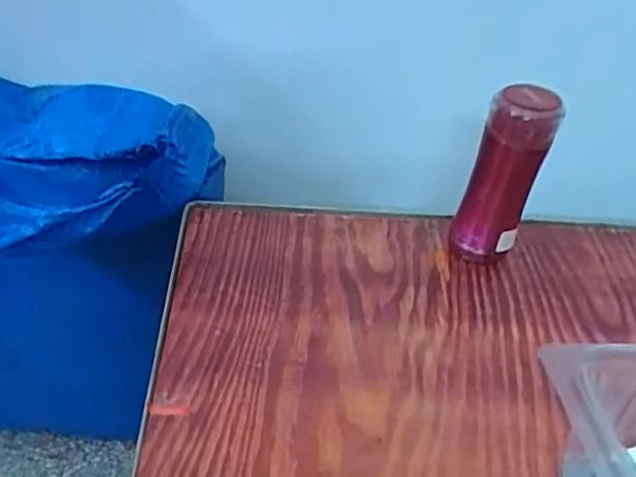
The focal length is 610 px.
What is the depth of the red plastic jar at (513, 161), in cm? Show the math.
Opposite edges: (537, 85), (469, 258)
Actual span ≈ 19.8 cm
Span in pixels = √((537 − 469)² + (258 − 85)²) = 186 px
Distance from the camera = focal length × actual span ÷ span in pixels = 610 × 19.8 ÷ 186 = 64.9 cm
